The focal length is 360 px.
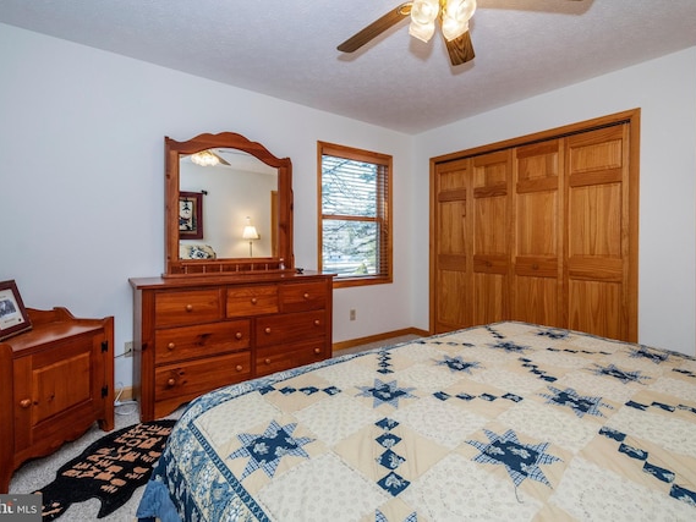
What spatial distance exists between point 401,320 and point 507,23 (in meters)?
3.14

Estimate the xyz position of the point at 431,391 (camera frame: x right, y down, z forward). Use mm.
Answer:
(288, 453, 1240)

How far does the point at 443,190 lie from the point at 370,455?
369 centimetres

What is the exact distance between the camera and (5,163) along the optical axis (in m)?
2.22

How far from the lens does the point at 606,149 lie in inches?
114

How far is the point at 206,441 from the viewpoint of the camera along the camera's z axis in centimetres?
98

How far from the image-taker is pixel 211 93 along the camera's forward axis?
2.95 metres

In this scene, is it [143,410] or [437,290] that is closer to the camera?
[143,410]

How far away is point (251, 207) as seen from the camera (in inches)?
120

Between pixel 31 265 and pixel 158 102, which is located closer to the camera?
pixel 31 265

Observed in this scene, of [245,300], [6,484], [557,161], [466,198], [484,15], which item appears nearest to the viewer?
[6,484]

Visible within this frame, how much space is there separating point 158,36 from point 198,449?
2523 millimetres

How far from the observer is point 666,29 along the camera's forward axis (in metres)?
2.26

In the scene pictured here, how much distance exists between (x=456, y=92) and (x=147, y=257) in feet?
9.61

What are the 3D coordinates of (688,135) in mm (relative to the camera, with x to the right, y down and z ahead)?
(2376, -881, 2498)

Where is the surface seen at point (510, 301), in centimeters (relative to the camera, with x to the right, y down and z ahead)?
(161, 40, 354)

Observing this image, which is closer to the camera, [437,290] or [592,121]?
[592,121]

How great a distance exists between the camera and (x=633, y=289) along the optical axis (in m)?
2.75

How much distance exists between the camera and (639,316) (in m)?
2.73

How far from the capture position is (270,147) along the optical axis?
3.29 meters

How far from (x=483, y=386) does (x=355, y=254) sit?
286 cm

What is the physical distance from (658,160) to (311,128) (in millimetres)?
2864

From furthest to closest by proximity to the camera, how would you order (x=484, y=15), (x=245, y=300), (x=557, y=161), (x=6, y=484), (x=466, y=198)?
(x=466, y=198), (x=557, y=161), (x=245, y=300), (x=484, y=15), (x=6, y=484)
